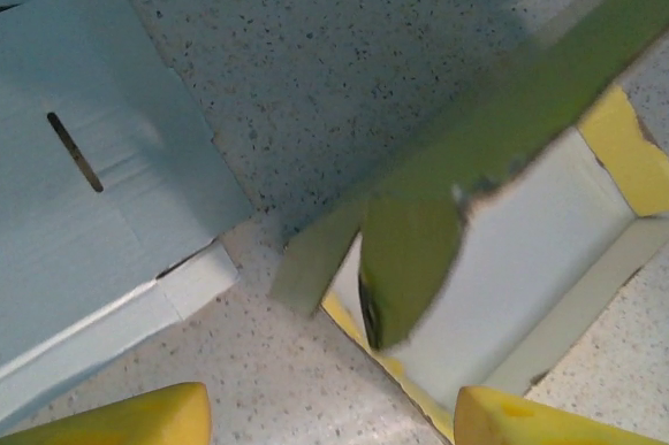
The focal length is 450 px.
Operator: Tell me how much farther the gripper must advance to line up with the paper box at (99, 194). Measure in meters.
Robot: about 0.118 meters
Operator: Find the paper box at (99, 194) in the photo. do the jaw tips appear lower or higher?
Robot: lower
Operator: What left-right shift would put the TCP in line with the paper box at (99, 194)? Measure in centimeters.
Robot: left: 10.4 centimeters
